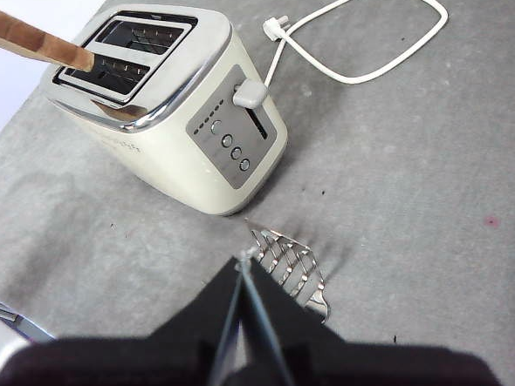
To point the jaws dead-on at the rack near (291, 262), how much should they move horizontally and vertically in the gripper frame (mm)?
Move the gripper 43mm right and 147mm down.
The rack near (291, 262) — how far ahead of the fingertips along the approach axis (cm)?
23.5cm in the pointing direction.
